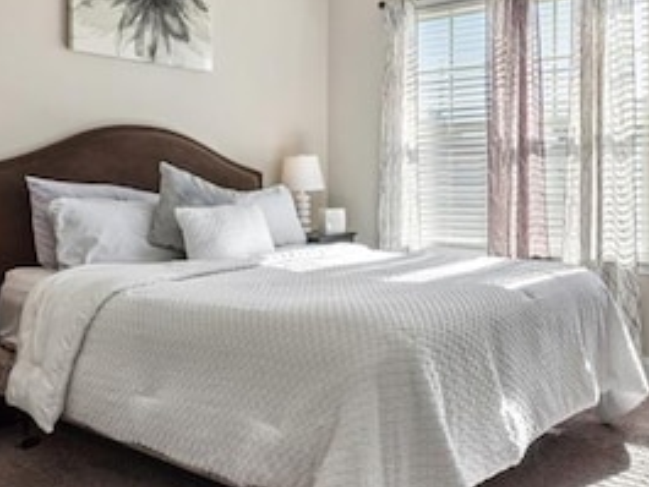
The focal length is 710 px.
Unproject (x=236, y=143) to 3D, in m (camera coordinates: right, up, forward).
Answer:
(-0.54, 0.65, 4.59)

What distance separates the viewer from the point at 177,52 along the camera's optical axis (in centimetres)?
416

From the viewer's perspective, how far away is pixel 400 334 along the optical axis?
6.25 feet

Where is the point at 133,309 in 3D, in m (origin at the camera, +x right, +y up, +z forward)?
(-0.64, -0.22, 2.55)

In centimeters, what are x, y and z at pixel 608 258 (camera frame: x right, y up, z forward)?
(156, -8, 374)

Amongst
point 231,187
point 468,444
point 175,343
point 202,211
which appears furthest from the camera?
point 231,187

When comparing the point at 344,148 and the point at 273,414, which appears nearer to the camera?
the point at 273,414

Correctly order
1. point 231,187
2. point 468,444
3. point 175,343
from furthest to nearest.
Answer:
point 231,187, point 175,343, point 468,444

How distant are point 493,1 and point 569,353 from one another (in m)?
2.44

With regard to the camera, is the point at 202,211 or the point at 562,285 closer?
the point at 562,285

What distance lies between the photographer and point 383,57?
4795 mm

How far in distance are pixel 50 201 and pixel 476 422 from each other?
7.52ft

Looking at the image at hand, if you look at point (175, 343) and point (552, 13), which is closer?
point (175, 343)

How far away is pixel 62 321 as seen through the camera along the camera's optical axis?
110 inches

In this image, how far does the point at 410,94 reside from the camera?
4653 millimetres

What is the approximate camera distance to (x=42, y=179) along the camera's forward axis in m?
3.53

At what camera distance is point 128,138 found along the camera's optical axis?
3917mm

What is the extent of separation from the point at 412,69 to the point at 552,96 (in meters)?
1.03

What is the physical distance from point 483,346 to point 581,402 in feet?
2.36

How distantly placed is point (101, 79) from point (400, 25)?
76.1 inches

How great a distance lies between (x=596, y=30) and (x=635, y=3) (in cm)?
25

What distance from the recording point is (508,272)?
2.79 metres

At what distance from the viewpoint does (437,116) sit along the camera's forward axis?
4.59m
